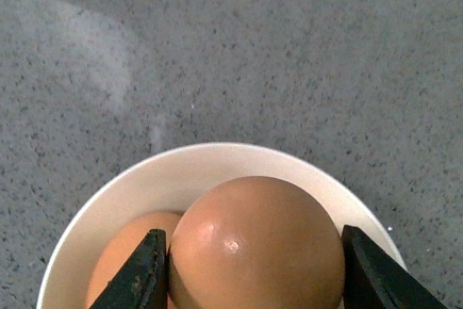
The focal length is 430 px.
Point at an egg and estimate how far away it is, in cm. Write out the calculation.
Location: (257, 251)
Endpoints: (169, 270), (344, 270)
Size in pixels = 344 - 169 = 175 px
True size ≈ 3.7 cm
Distance = focal length · true size / size in pixels = 430 · 3.7 / 175 = 9.1 cm
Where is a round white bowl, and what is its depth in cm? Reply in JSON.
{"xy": [174, 177], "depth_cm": 16.4}
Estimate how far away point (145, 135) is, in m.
0.229
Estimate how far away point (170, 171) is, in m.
0.163
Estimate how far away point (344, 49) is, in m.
0.272
